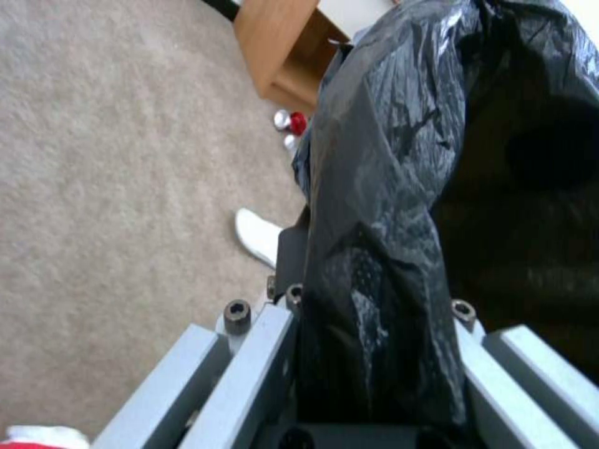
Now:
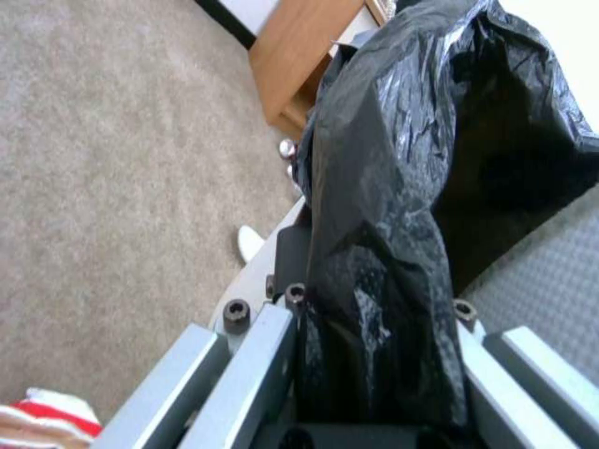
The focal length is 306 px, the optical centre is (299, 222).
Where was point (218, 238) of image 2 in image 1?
[214, 227]
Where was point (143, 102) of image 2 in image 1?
[120, 94]
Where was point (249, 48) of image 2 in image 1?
[233, 20]
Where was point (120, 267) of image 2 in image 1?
[107, 276]
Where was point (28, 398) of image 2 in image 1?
[10, 439]
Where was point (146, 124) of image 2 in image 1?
[124, 117]
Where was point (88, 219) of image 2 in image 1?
[66, 230]
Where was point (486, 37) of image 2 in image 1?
moved
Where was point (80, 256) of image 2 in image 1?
[59, 272]
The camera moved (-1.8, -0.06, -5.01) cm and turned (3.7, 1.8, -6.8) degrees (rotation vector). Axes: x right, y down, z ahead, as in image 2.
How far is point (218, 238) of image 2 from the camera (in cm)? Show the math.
In image 1: (214, 227)
Lens distortion: small
With the camera's turn undone = (214, 227) rotated by (-3.7, -1.8, 6.8) degrees = (202, 236)
Shift in x = 202 - 218 = -16 px
Pixels from centre = 202 - 299 = -97 px
Depth = (focal length * move right - pixels from centre * move ahead) / shift = (306 * (-1.8) - (-97) * (-5.01)) / (-16) = (-550.8 - 485.97) / (-16) = -1036.77 / (-16) = 64.8 cm
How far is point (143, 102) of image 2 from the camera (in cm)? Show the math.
In image 1: (120, 94)
Lens distortion: small, but non-square pixels can throw off triangulation
Depth ≈ 65.5 cm
